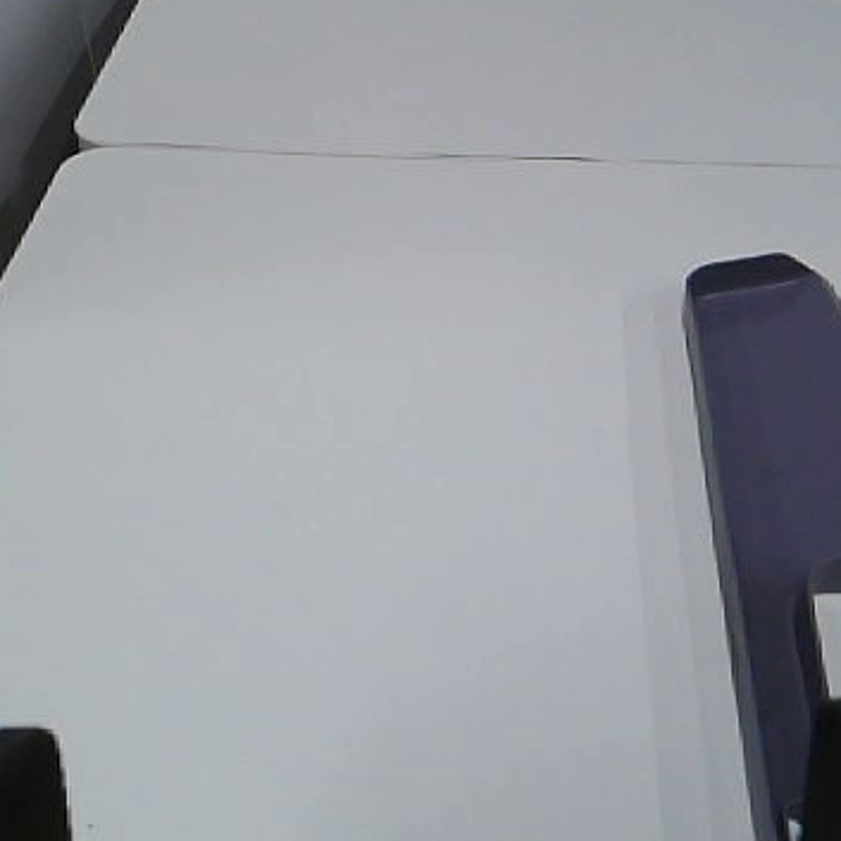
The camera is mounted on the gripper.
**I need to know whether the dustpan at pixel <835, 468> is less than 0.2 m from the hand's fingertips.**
No.

